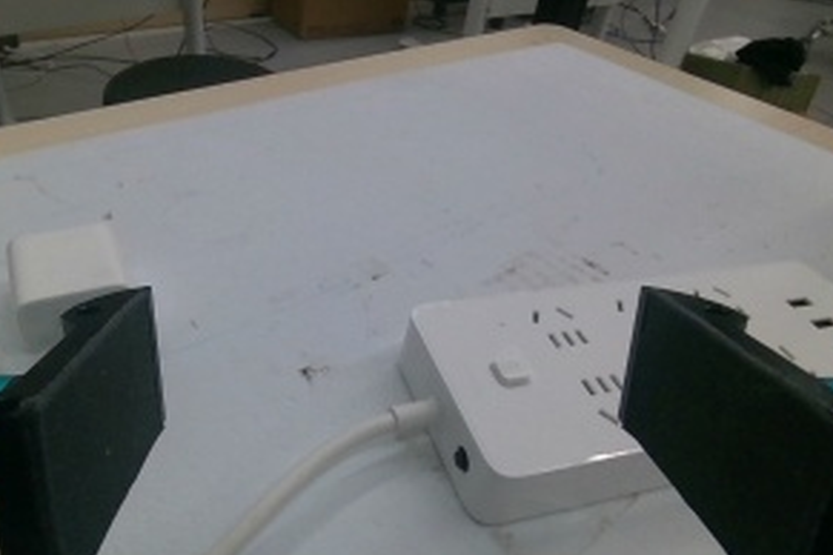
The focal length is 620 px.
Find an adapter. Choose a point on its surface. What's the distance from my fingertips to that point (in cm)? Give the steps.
Where the fingertips would meet: at (391, 358), depth ≈ 11.4 cm
Adapter: at (67, 270), depth ≈ 25.9 cm
Ahead = object depth − fingertip depth = 25.9 − 11.4 = 14.5 cm
Right of the fingertips ≈ -12.3 cm
Down from the fingertips ≈ -2.7 cm
Straight-line distance = √(ahead² + right² + down²) = √(14.5² + (-12.3)² + (-2.7)²) = 19.2 cm
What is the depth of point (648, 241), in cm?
36.8
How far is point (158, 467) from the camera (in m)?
0.224
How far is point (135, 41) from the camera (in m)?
2.313
